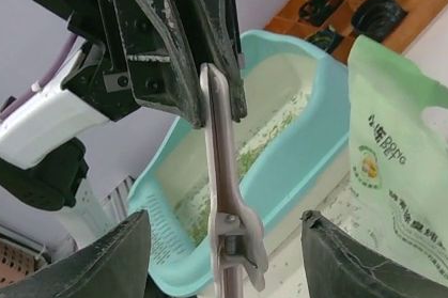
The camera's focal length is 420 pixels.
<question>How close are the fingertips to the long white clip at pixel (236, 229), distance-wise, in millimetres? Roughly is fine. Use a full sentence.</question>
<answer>The distance separating the long white clip at pixel (236, 229) from the fingertips is 32 millimeters.</answer>
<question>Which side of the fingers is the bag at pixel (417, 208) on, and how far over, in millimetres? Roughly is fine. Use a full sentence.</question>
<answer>To be in line with the bag at pixel (417, 208), the fingertips should slide 163 millimeters right.</answer>
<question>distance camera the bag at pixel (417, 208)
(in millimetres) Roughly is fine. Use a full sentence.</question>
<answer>In this image, the depth of the bag at pixel (417, 208) is roughly 358 millimeters.</answer>
